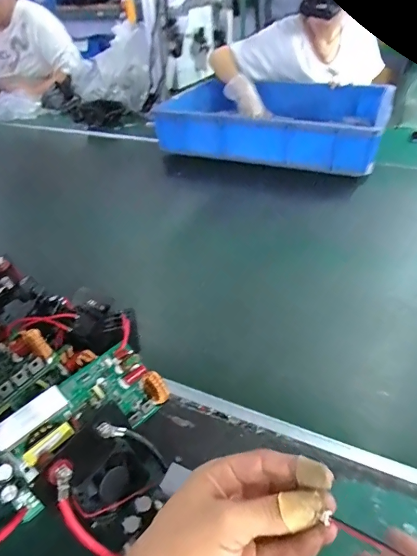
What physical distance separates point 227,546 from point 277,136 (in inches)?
35.22

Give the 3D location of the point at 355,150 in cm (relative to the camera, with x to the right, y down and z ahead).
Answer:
(34.6, -30.0, 90.5)

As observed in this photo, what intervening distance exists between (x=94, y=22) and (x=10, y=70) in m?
1.109

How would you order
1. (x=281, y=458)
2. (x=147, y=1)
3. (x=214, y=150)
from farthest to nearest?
(x=147, y=1), (x=214, y=150), (x=281, y=458)

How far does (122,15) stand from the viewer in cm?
158.2

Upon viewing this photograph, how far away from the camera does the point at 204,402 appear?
489 millimetres

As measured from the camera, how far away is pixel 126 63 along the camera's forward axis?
1.418m

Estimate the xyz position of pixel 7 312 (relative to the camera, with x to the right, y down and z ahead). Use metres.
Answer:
(-0.272, 0.047, 0.522)

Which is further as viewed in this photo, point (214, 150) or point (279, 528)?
point (214, 150)

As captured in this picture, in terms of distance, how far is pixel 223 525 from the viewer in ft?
0.725

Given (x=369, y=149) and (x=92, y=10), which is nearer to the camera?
(x=369, y=149)

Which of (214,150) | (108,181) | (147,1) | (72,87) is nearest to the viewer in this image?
(214,150)

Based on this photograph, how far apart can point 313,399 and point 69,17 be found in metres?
2.473

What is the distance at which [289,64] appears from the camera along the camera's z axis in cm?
130.0

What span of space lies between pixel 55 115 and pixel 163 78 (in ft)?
1.378

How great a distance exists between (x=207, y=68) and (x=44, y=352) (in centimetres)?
153.7

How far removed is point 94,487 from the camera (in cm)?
34.5

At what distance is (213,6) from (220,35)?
0.113 m

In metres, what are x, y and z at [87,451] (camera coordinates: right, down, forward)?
(-0.112, 0.161, 0.358)

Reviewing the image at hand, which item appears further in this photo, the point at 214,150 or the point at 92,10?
the point at 92,10

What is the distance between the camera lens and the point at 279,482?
0.257 m

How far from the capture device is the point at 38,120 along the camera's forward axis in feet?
4.645

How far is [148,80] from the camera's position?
1349 mm
